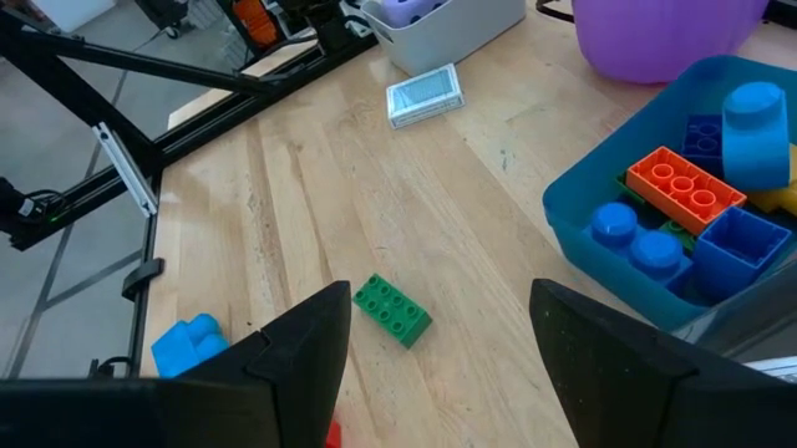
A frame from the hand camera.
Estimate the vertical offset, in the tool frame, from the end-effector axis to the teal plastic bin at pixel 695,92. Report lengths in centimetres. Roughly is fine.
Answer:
Up by 4 centimetres.
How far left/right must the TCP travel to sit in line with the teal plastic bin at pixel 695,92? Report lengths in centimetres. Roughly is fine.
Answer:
Right by 22 centimetres.
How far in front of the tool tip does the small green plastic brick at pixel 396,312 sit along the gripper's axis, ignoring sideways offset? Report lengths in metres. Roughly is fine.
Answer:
~0.18 metres.
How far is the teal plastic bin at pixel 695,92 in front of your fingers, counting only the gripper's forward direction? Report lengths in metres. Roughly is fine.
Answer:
~0.23 metres.
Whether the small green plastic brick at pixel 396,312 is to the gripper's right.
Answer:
No.
